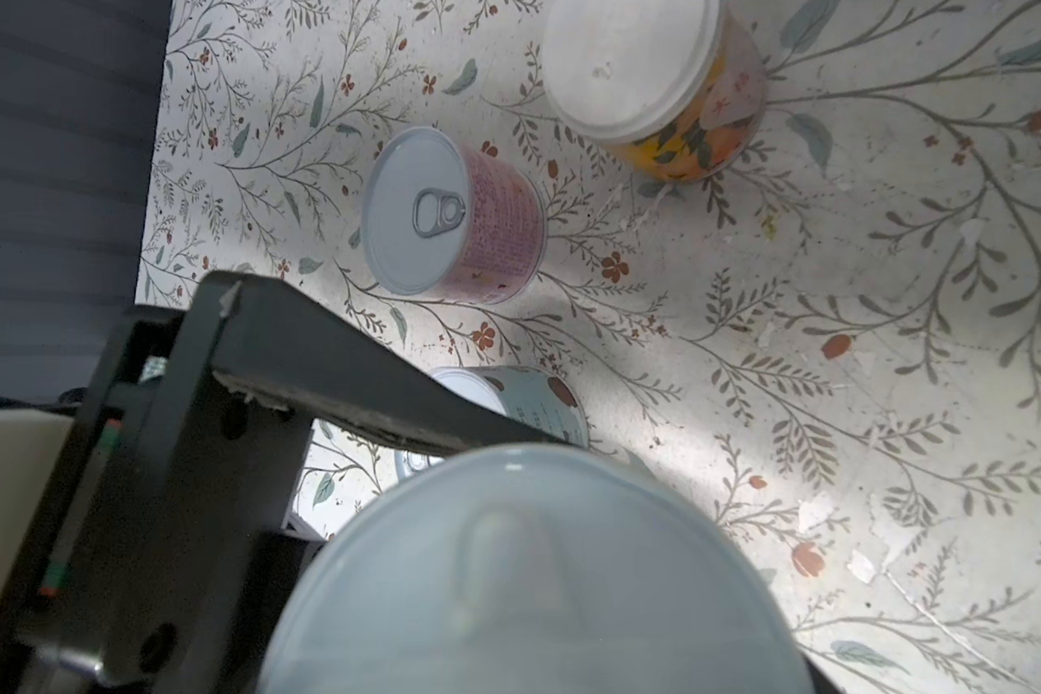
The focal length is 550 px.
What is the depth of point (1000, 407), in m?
0.19
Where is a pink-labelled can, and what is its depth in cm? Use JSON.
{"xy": [454, 211], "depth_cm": 25.0}
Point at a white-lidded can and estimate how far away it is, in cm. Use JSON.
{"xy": [530, 396], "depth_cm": 25.3}
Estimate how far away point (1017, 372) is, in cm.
18.4
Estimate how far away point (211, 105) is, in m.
0.50
